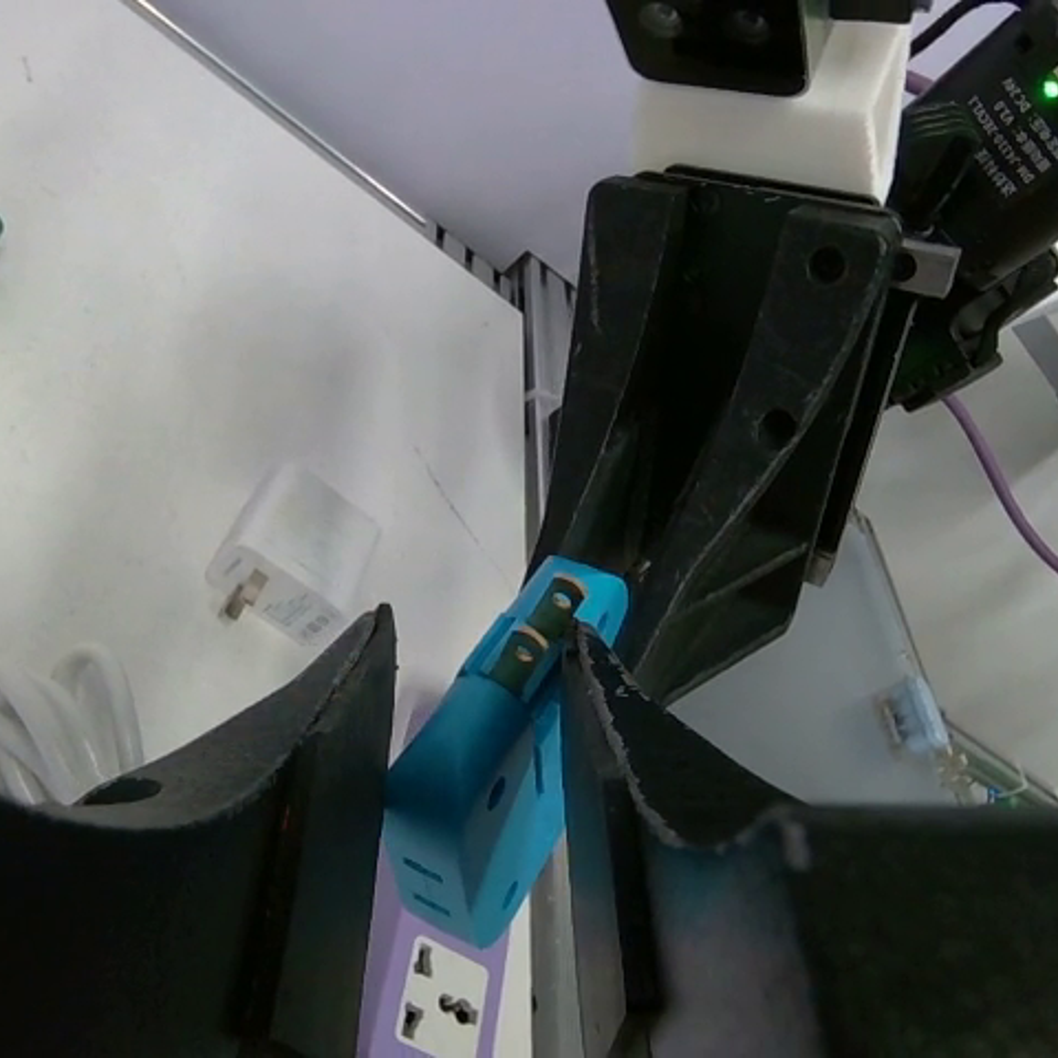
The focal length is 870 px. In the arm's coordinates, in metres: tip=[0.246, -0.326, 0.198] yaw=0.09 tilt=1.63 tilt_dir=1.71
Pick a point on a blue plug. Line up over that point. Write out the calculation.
Blue plug: at (477, 821)
Spot straight below the gripper: (476, 640)
Error right in the image ≈ 0.006 m
Error up in the image ≈ -0.029 m
Image right, in the arm's axes = (cos(yaw), sin(yaw)) = (cos(0.09), sin(0.09)) = (0.996, 0.090)
Image up, in the arm's axes = (-sin(yaw), cos(yaw)) = (-0.090, 0.996)
Move = error right × image right + error up × image up = 0.006 × (0.996, 0.090) + (-0.029) × (-0.090, 0.996) = (0.009, -0.028) m
New position = tip + move = (0.246, -0.326) + (0.009, -0.028) = (0.255, -0.354) m
Distance to move = √(0.009² + (-0.028)²) = 0.029 m
Already lined up (within 0.02 m)? 0.029 ≥ 0.02, so no
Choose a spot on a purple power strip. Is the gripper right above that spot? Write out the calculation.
Purple power strip: at (389, 964)
Spot straight below the gripper: (476, 640)
Error right in the image ≈ 0.091 m, after correcting for the viewing angle (in raw pixels, the point is left of the landing spot)
Error up in the image ≈ 0.002 m
Image right, in the arm's axes = (cos(yaw), sin(yaw)) = (cos(0.09), sin(0.09)) = (0.996, 0.090)
Image up, in the arm's axes = (-sin(yaw), cos(yaw)) = (-0.090, 0.996)
Move = error right × image right + error up × image up = 0.091 × (0.996, 0.090) + 0.002 × (-0.090, 0.996) = (0.090, 0.010) m
New position = tip + move = (0.246, -0.326) + (0.090, 0.010) = (0.336, -0.316) m
Distance to move = √(0.090² + 0.010²) = 0.091 m
Lined up (within 0.02 m)? 0.091 ≥ 0.02, so no
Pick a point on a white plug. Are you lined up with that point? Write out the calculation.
White plug: at (289, 563)
Spot straight below the gripper: (476, 640)
Error right in the image ≈ 0.022 m, after correcting for the viewing angle (in raw pixels, the point is left of the landing spot)
Error up in the image ≈ 0.134 m
Image right, in the arm's axes = (cos(yaw), sin(yaw)) = (cos(0.09), sin(0.09)) = (0.996, 0.090)
Image up, in the arm's axes = (-sin(yaw), cos(yaw)) = (-0.090, 0.996)
Move = error right × image right + error up × image up = 0.022 × (0.996, 0.090) + 0.134 × (-0.090, 0.996) = (0.010, 0.135) m
New position = tip + move = (0.246, -0.326) + (0.010, 0.135) = (0.256, -0.191) m
Distance to move = √(0.010² + 0.135²) = 0.135 m
Lined up (within 0.02 m)? 0.135 ≥ 0.02, so no
